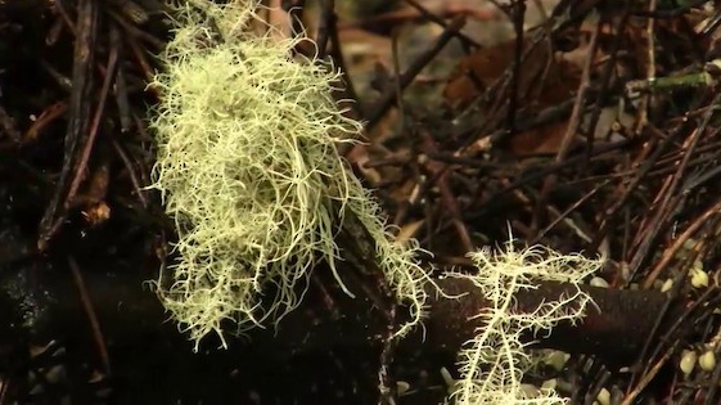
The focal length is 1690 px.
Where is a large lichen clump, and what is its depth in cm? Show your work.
Location: (253, 171)
Edge pixels: (217, 4), (284, 313)
Apparent size = sqrt((284 - 217)^2 + (313 - 4)^2) = 316 px
Actual size ≈ 9.0 cm
Distance = focal length * actual size / apparent size = 1690 * 9.0 / 316 = 48.1 cm
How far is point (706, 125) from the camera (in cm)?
57.3
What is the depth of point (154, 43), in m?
0.499
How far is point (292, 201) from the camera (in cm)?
47.6
